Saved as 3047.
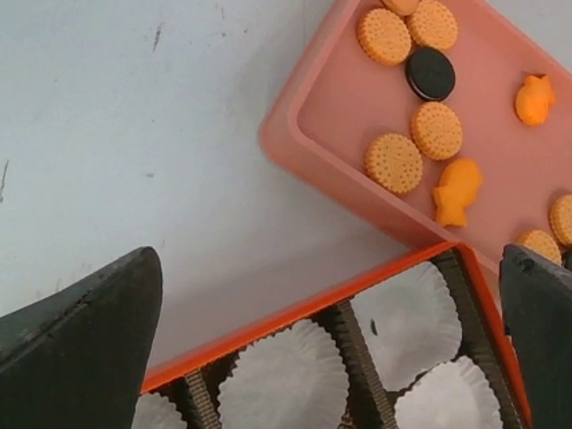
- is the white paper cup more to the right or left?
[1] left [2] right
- 2
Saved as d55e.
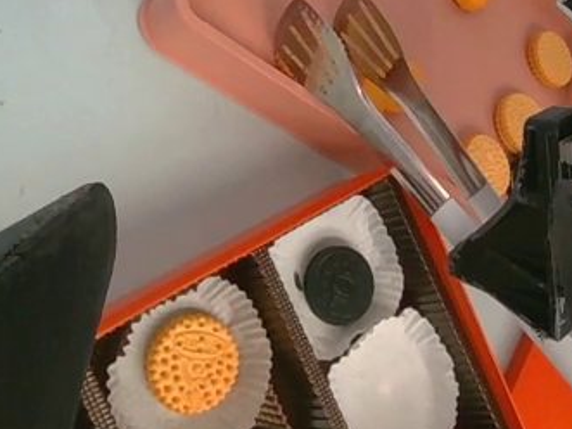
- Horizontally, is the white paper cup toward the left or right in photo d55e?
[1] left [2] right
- 2
